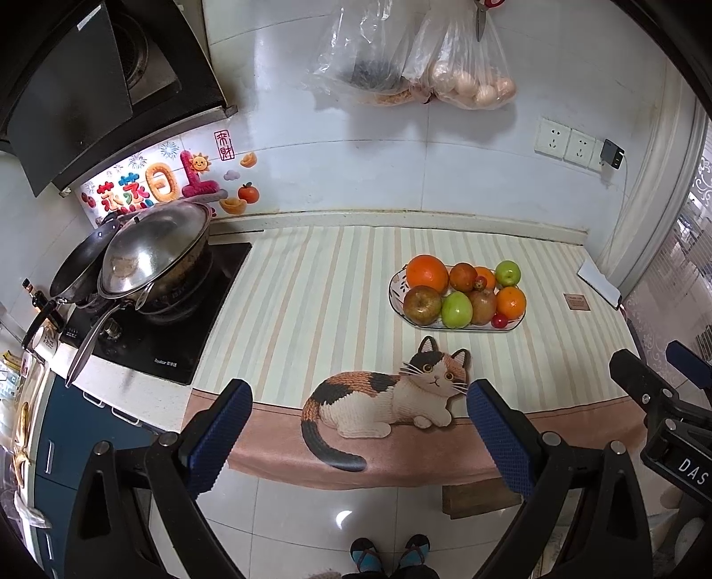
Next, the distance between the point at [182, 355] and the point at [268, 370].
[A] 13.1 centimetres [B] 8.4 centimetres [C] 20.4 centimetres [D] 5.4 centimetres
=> [C]
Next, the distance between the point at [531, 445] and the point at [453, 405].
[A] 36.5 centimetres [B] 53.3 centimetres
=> [A]
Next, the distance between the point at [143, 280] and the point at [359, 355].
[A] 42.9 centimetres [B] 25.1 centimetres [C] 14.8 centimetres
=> [A]
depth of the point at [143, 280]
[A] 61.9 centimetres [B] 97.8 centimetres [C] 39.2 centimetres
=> [C]
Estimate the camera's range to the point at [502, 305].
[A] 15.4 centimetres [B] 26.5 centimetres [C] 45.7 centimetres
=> [C]
